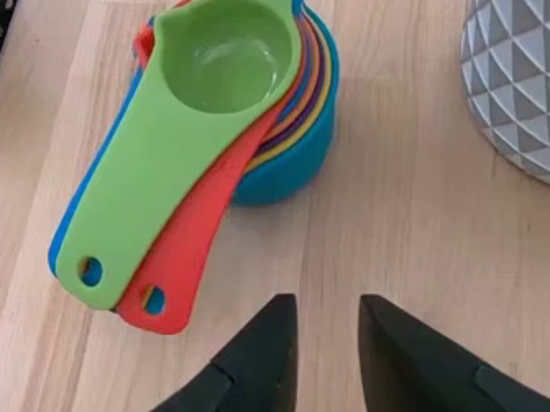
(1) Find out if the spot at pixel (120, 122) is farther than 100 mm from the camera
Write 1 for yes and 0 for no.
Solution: 1
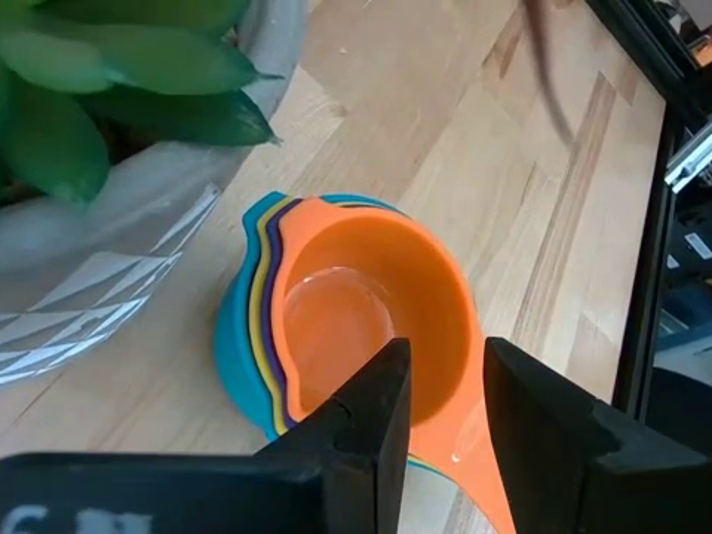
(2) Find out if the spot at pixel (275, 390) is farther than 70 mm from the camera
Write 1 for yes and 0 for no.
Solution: 1
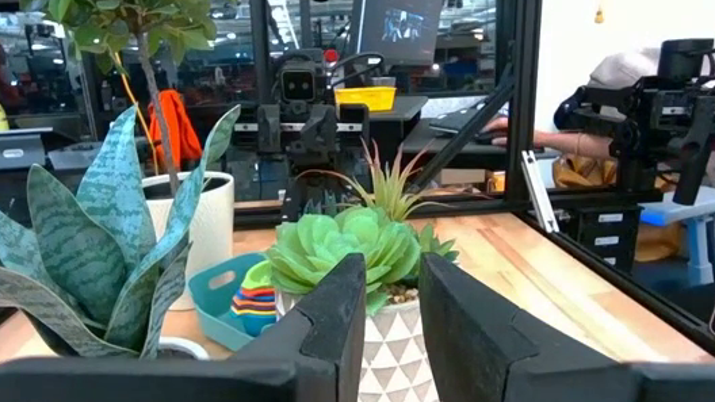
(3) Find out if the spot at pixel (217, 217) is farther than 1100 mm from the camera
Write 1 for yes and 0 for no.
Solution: 0
